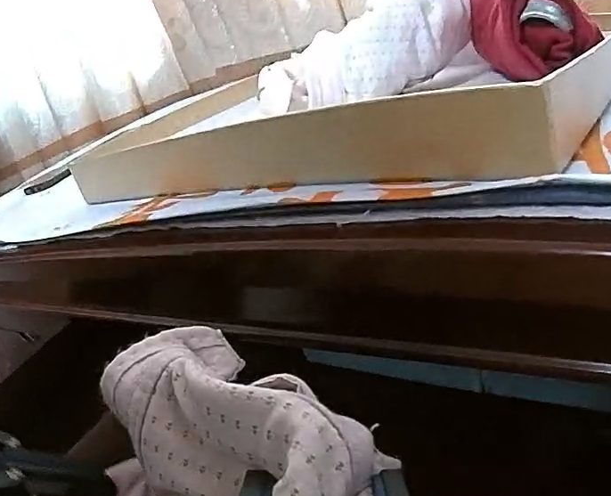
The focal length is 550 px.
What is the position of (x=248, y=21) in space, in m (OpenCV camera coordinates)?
(-0.089, -0.361, 0.811)

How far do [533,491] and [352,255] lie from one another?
0.153m

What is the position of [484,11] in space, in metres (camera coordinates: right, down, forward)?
(0.103, -0.146, 0.294)

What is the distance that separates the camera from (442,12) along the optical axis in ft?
0.973

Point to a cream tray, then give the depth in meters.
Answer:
(357, 142), 0.191 meters

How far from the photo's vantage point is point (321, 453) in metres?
0.102

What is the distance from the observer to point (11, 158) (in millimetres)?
1292

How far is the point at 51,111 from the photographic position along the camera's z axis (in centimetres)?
105.9

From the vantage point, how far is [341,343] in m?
0.212

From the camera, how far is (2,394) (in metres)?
0.323

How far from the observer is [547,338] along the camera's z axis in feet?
0.512

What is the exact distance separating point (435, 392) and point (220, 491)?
0.714 ft

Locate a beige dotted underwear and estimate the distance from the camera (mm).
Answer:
(275, 444), 107 mm

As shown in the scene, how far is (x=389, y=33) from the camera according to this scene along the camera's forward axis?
0.287 m

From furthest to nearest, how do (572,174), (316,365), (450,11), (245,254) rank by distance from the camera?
(316,365) → (450,11) → (245,254) → (572,174)

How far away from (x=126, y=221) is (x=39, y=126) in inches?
42.06

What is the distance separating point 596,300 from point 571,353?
2.7 cm

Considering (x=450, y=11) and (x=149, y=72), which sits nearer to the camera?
(x=450, y=11)

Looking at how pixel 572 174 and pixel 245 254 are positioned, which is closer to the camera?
pixel 572 174
